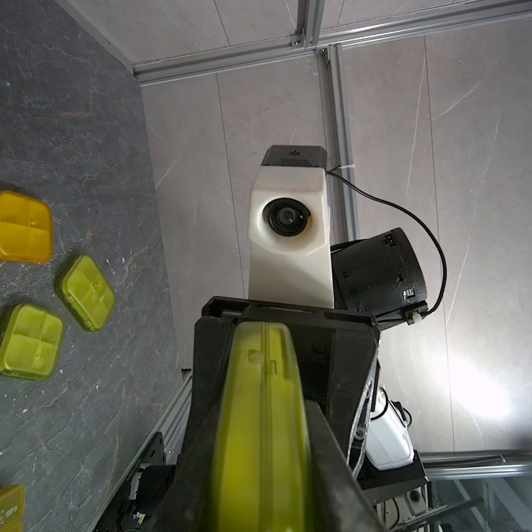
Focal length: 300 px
Input: I'd like the distance from the camera to the lid at (85, 291). Use a full sentence.
Output: The estimated depth of the lid at (85, 291) from the camera is 41.7 centimetres.
Input: What would a ruler say the lid at (85, 291) is, lengthwise? Use a full sentence.
Output: The span of the lid at (85, 291) along its longest direction is 9.2 centimetres.
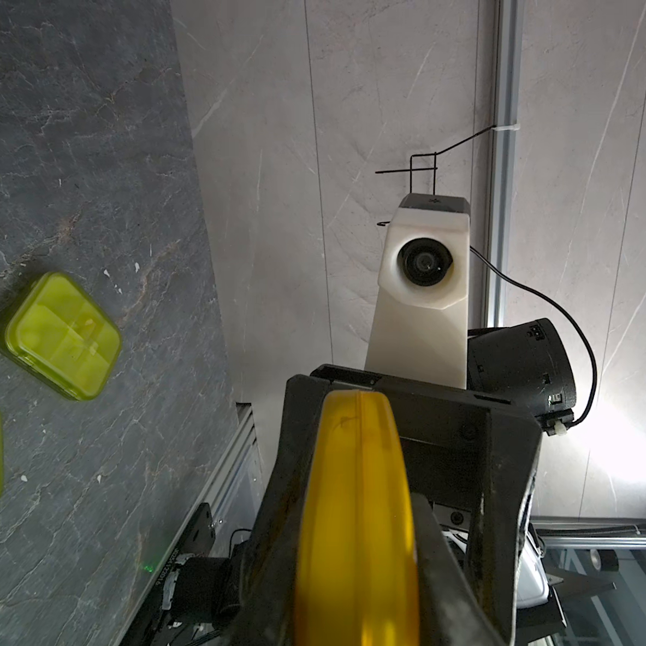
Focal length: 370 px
Input: I'd like the distance from the camera to the yellow-green lid at (60, 335). Use a full sentence.
Output: The estimated depth of the yellow-green lid at (60, 335) from the camera is 29.0 centimetres.
